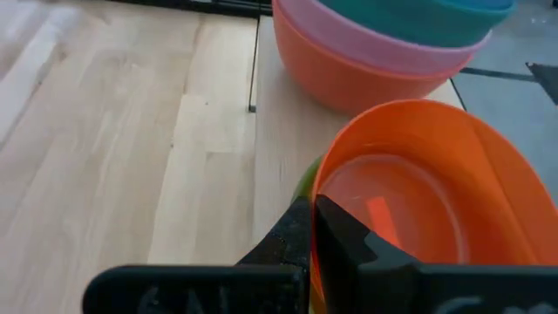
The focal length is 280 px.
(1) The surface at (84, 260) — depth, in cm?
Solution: 28.1 cm
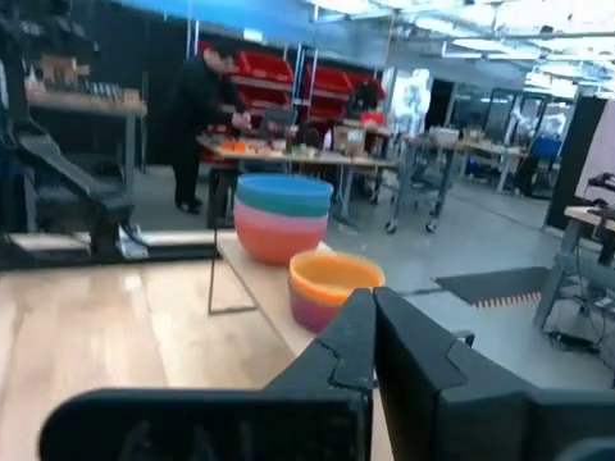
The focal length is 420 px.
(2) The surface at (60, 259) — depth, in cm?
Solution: 86.1 cm
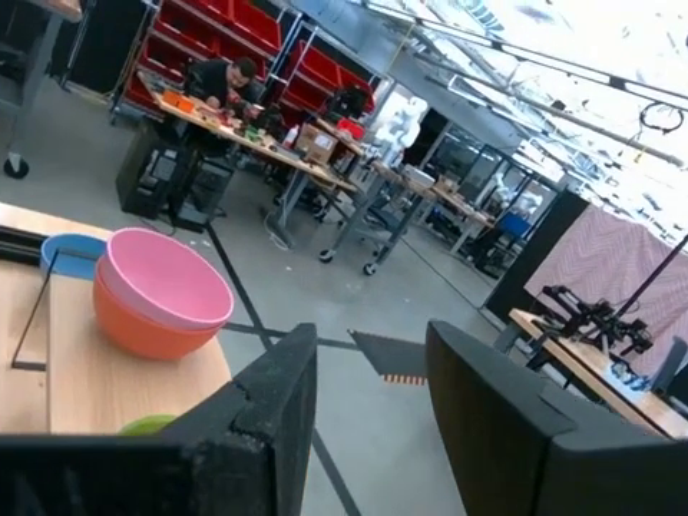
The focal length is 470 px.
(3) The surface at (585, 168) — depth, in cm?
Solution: 484.2 cm
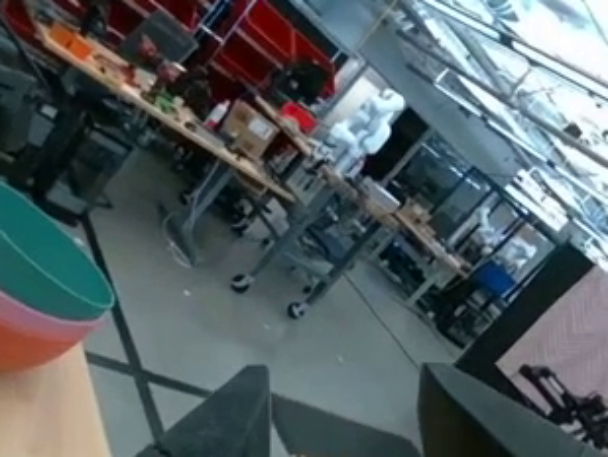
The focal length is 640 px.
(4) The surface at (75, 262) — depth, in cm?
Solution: 54.1 cm
